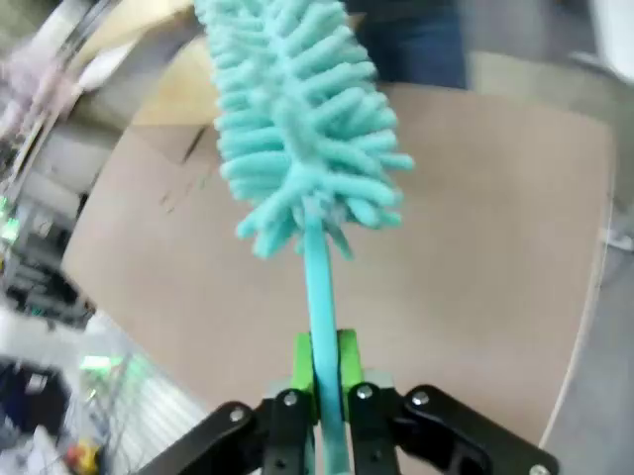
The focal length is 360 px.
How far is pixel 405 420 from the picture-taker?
0.309 feet

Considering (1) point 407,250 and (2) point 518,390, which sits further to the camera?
(1) point 407,250

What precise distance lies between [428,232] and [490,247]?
0.09 meters

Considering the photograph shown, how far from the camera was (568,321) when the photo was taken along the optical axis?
0.33 metres

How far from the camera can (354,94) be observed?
128 millimetres

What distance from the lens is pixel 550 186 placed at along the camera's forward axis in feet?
1.24

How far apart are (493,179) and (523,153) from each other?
0.06m

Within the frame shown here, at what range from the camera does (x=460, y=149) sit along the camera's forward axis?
46.6 centimetres

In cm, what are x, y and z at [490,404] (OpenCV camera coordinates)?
(20.3, 17.5, 34.6)

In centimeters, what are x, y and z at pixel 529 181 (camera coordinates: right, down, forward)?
(27.8, -8.5, 39.6)

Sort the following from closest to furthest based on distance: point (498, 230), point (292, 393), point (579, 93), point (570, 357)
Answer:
point (292, 393) → point (570, 357) → point (498, 230) → point (579, 93)

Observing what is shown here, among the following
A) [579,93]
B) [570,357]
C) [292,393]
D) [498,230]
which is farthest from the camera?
[579,93]

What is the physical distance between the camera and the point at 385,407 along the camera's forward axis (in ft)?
0.32

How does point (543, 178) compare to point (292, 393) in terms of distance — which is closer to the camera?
point (292, 393)

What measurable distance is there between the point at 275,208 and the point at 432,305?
34.5 cm

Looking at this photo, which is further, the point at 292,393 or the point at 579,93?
the point at 579,93

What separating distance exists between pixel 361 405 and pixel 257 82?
119mm

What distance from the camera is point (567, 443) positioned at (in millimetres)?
791

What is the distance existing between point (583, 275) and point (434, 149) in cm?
27.1

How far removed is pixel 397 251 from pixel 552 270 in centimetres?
20.3

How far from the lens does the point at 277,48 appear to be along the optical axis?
13.0cm

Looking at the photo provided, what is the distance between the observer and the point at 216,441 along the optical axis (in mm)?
86

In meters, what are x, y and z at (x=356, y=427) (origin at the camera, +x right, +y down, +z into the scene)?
(0.012, 0.049, 0.090)
